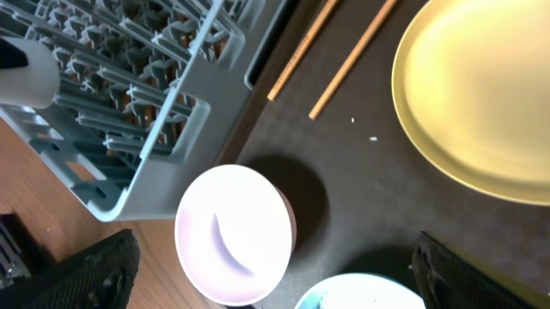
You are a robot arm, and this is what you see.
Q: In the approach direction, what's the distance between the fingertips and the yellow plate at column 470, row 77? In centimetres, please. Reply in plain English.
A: The approach-axis offset between the TCP and the yellow plate is 15.6 cm.
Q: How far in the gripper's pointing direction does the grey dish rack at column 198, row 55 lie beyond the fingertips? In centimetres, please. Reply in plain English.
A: Counting only the direction the gripper points, the grey dish rack is ahead of the jaw tips by 15.9 cm.
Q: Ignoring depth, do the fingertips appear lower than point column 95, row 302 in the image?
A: No.
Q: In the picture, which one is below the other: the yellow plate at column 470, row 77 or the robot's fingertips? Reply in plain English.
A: The robot's fingertips appear below the yellow plate at column 470, row 77 in the picture.
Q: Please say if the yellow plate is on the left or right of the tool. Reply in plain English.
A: With respect to the fingers, the yellow plate is located on the right.
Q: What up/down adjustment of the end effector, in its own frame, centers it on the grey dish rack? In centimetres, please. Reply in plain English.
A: In the gripper frame, the grey dish rack's up/down displacement from the approach line is 5.0 cm up.
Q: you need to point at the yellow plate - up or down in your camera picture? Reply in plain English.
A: The gripper, to aim squarely at the yellow plate, must move in the image up.
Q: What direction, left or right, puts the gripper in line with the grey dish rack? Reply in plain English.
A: For alignment with the grey dish rack, the direction of travel is left.
